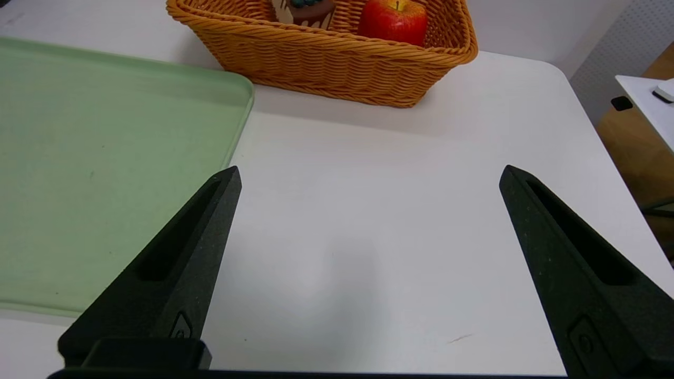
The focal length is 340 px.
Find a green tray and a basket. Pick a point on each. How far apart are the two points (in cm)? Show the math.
Green tray: at (122, 125), depth ≈ 32.1 cm
Basket: at (333, 63), depth ≈ 33.6 cm
Offset in the image plane ≈ 20.8 cm
Depth offset = 33.6 − 32.1 = 1.5 cm
Straight-line distance = √(offset in the image plane² + depth offset²) = √(20.8² + 1.5²) = 20.9 cm
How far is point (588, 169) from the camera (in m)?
0.373
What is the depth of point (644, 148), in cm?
172.5
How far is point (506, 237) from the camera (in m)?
0.298
